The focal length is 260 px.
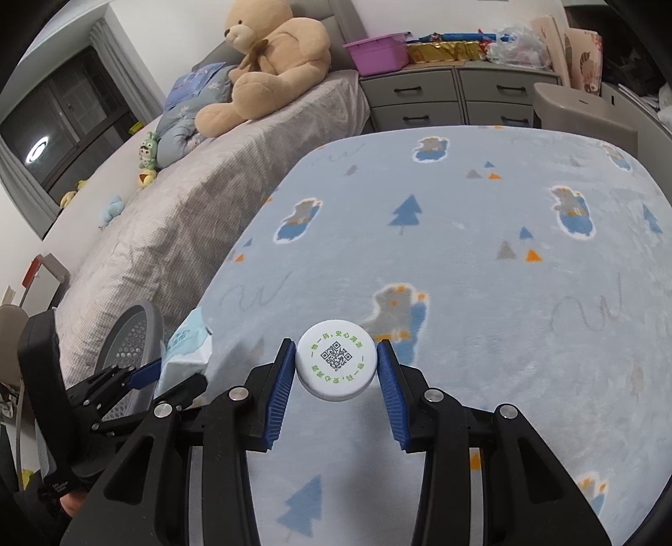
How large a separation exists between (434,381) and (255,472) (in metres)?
0.160

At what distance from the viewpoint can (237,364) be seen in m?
0.234

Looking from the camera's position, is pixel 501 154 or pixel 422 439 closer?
pixel 422 439

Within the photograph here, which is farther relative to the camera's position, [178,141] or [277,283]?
[178,141]

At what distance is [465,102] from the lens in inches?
32.14

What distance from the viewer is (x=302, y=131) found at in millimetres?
772

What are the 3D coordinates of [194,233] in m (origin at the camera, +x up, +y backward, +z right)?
(0.118, -0.560, -0.351)

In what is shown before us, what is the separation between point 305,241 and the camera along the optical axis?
30.8cm

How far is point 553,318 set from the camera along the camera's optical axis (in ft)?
0.477

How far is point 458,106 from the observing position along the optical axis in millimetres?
852

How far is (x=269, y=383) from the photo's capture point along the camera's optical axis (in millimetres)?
83

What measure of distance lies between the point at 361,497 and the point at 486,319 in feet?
0.519

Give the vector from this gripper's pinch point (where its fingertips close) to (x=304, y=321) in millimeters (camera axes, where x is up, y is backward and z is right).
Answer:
(0, -108, -31)

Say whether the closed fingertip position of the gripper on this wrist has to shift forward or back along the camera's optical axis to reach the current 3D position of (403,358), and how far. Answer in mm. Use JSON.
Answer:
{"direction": "forward", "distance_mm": 52}

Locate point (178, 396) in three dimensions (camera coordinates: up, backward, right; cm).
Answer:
(-8.7, -15.4, -11.9)

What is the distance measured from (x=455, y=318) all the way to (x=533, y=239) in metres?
0.117

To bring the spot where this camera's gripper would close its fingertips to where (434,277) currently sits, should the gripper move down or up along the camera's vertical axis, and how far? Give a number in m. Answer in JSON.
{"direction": "up", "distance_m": 0.040}

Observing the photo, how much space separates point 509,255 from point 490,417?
0.177 meters

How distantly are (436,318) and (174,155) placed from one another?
5.267ft

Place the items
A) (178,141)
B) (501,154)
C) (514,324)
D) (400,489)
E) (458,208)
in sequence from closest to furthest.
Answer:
(400,489)
(514,324)
(458,208)
(501,154)
(178,141)

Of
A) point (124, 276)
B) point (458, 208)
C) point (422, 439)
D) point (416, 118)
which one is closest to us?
point (422, 439)

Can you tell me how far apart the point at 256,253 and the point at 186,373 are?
0.200 m

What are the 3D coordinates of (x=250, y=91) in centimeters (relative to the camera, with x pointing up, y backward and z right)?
(62.4, -64.2, -28.3)

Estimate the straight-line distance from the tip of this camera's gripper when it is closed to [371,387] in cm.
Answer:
6.8

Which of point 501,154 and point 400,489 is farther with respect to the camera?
point 501,154

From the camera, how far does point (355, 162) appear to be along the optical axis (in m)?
0.386

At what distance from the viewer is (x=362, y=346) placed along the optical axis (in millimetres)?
117
